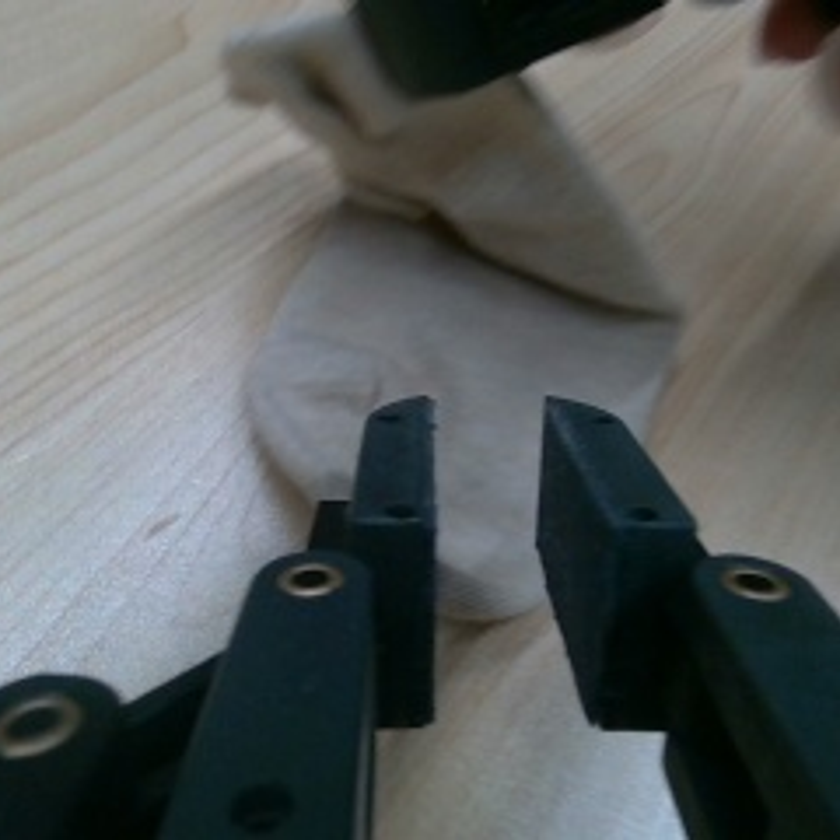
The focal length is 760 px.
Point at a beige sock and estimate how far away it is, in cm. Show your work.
Location: (411, 320)
Edges: (273, 325), (674, 300)
Span in the image = √((674 − 273)² + (325 − 300)²) = 402 px
Actual span ≈ 8.7 cm
Depth = focal length × actual span ÷ span in the image = 760 × 8.7 ÷ 402 = 16.4 cm
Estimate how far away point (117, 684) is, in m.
0.117
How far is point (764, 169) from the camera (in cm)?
20.7
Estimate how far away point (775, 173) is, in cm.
20.7
